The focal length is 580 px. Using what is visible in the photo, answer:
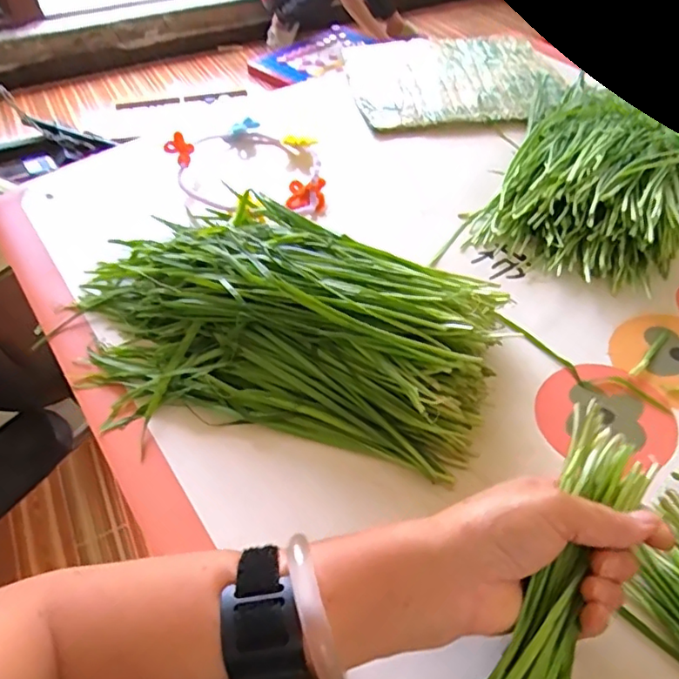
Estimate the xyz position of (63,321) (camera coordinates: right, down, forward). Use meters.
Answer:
(-0.232, -0.015, 0.487)

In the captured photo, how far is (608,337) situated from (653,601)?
0.696ft

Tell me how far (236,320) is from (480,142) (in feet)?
1.387

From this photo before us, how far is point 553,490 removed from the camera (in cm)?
29.3

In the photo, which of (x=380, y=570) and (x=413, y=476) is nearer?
(x=380, y=570)

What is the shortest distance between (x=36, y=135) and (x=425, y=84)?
1.805 m

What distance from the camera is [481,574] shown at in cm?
27.3

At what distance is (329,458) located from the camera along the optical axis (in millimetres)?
399

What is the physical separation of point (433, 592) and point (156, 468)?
0.716 ft

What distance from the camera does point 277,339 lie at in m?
0.435

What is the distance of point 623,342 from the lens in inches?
18.48

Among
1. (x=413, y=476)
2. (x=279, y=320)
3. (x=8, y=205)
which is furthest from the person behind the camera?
(x=8, y=205)

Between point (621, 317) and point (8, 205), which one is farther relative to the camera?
point (8, 205)

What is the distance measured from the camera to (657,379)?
44.4cm

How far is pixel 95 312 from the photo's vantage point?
49.5 centimetres

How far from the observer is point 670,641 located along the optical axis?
31.7 cm

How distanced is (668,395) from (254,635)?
34.5 centimetres

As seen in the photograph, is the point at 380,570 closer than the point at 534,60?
Yes

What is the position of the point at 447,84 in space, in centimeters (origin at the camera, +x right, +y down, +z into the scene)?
(14.1, -33.3, 75.9)

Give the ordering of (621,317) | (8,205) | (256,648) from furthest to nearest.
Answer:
1. (8,205)
2. (621,317)
3. (256,648)

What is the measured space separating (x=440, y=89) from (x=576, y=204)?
30.9cm

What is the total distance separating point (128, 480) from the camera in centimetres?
39.6

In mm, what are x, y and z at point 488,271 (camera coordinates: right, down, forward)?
(137, -63, 534)
